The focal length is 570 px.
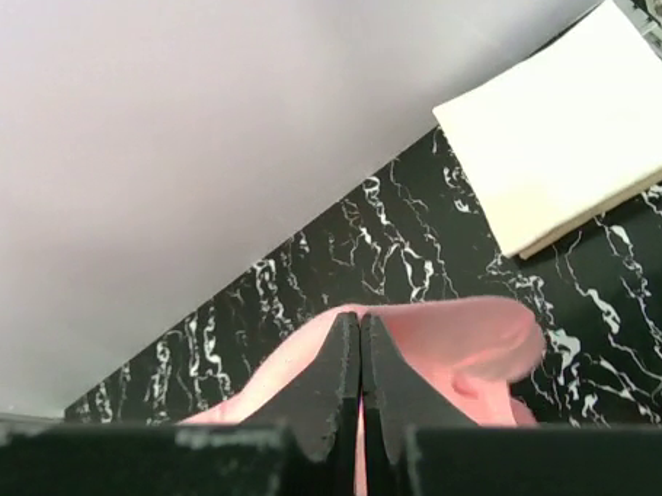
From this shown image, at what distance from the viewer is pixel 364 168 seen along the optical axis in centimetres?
80.5

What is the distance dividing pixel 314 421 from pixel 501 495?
0.05 metres

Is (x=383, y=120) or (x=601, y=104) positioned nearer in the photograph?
(x=601, y=104)

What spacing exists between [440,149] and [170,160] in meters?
0.34

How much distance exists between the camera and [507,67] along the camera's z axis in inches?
28.95

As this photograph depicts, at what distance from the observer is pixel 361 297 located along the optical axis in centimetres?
75.3

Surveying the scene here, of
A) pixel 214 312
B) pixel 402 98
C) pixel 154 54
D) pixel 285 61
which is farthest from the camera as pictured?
pixel 214 312

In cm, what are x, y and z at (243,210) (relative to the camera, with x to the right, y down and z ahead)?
(-12.0, -5.2, 80.0)

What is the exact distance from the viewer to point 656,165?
541 millimetres

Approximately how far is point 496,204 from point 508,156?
5.8 centimetres

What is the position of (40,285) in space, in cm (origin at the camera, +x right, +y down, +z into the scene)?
(-39.6, 5.2, 79.9)

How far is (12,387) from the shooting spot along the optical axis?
0.97m

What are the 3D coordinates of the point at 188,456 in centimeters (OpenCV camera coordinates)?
(-0.8, 1.2, 3.4)

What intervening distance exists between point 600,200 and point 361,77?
30.6 centimetres

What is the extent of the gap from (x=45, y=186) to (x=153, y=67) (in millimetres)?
200

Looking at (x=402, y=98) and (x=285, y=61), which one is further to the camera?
(x=402, y=98)

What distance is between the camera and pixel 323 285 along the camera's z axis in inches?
31.44

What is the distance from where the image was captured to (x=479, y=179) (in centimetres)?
66.5

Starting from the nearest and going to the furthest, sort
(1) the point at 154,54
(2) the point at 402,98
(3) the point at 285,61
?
(1) the point at 154,54, (3) the point at 285,61, (2) the point at 402,98

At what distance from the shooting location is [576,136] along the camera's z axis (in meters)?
0.60

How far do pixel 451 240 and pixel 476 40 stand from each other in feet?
0.81

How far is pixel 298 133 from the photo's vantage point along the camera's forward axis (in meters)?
0.72
